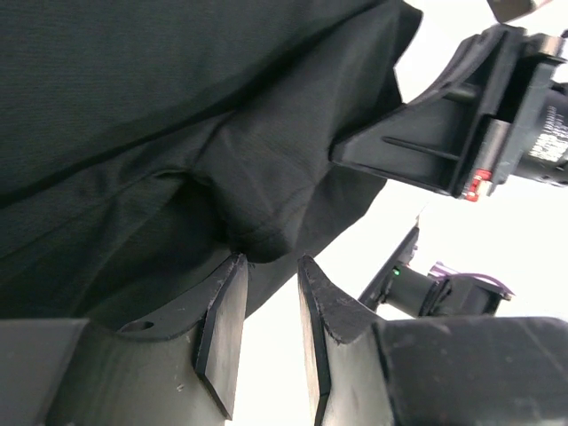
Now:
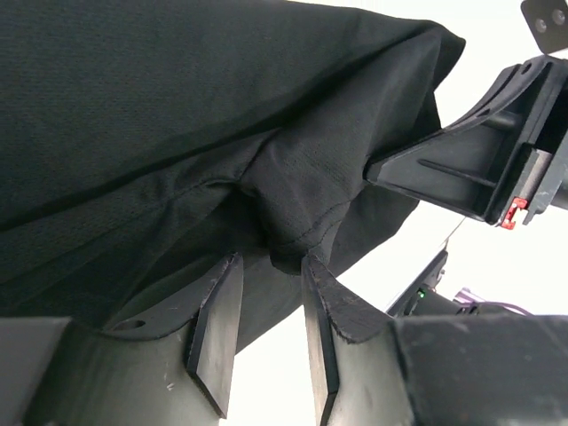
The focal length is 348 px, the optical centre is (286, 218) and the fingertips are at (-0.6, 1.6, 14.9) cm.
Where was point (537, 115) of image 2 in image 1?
[496, 86]
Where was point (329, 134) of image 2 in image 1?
[287, 115]
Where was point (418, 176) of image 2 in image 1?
[383, 154]
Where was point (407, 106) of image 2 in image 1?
[368, 83]
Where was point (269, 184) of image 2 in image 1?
[224, 171]
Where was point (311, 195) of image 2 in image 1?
[270, 181]
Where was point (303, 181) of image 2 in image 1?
[261, 166]
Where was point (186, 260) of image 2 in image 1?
[144, 257]
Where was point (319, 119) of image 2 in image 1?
[274, 100]
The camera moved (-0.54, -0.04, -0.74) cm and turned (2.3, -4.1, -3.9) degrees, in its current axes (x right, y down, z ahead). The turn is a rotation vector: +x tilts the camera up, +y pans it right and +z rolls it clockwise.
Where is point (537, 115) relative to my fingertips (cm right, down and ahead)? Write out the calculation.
Same point in image 1: (496, 86)
Lens distortion: small
With the camera's turn undone = (496, 86) rotated by (-2.3, 4.1, 3.9) degrees = (537, 112)
Disparity in y = 112 - 115 = -3 px, too small to triangulate
Depth: about 19.9 cm
Right of the camera = (x - centre x) * depth / focal length = (537 - 286) * 19.9 / 348 = 14.4 cm
Down from the camera = (y - centre y) * depth / focal length = (115 - 218) * 19.9 / 348 = -5.9 cm
Offset = (right, down, depth) - fingertips = (14.4, -5.9, 19.9) - (-0.6, 1.6, 14.9) = (15.0, -7.5, 5.0) cm
Would closing now pinch that exact spot? no
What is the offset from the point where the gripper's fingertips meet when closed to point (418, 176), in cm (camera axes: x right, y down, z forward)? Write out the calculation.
Same point in image 1: (383, 154)
Lens distortion: small
With the camera's turn undone = (383, 154) rotated by (-2.3, 4.1, 3.9) degrees = (413, 175)
Disparity in x = 413 - 418 = -5 px, too small to triangulate
Depth: about 22.9 cm
Right of the camera = (x - centre x) * depth / focal length = (418 - 286) * 22.9 / 348 = 8.7 cm
Down from the camera = (y - centre y) * depth / focal length = (176 - 218) * 22.9 / 348 = -2.8 cm
Offset = (right, down, depth) - fingertips = (8.7, -2.8, 22.9) - (-0.6, 1.6, 14.9) = (9.3, -4.4, 8.0) cm
Would closing now pinch that exact spot? no
